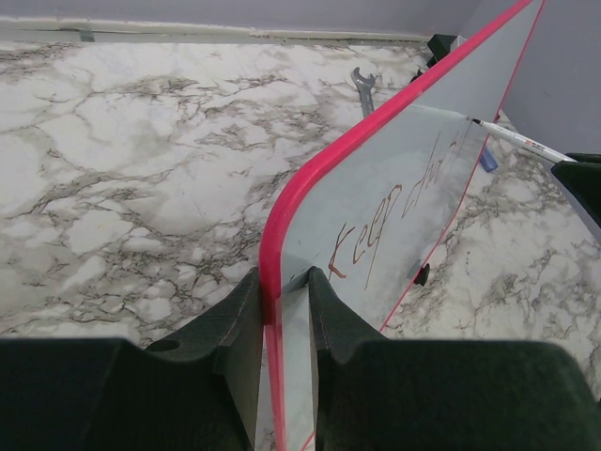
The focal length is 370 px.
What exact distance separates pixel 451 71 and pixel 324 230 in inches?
4.56

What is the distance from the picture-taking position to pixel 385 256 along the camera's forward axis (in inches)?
10.43

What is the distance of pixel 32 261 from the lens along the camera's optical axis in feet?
1.05

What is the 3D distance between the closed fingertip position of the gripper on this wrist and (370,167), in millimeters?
57

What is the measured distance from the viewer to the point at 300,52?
0.61m

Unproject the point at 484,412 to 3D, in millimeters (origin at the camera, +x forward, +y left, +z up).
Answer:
(30, -15, -15)

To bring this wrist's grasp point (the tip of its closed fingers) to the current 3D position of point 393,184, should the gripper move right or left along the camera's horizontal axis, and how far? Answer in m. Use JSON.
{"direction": "right", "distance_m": 0.055}

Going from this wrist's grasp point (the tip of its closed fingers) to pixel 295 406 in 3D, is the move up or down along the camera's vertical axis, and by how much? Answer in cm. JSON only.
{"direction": "down", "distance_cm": 9.0}

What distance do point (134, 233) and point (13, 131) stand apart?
158 mm

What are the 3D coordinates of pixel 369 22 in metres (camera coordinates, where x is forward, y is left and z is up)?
(0.711, -0.128, 0.405)

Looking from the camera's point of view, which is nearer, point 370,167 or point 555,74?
point 370,167

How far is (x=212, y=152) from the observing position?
1.461ft

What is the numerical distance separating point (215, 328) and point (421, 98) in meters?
0.14

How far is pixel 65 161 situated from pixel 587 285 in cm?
81.8

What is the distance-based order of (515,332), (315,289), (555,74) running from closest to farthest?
1. (315,289)
2. (515,332)
3. (555,74)

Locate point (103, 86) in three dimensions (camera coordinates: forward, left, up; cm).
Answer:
(42.6, 23.4, 16.7)

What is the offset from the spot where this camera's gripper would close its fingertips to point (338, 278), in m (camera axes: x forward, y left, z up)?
(0.038, -0.024, -0.006)

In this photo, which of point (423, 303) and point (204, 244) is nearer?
point (204, 244)

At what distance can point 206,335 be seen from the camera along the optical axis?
0.266 feet

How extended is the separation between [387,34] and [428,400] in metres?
0.84

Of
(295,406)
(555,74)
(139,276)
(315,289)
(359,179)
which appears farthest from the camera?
(555,74)

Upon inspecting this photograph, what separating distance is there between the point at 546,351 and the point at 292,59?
0.63 metres

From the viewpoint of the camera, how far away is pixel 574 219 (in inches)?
28.89

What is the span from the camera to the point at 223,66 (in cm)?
52.1

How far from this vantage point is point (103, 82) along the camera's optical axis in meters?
0.43

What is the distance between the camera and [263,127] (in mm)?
498

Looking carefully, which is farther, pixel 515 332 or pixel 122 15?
pixel 515 332
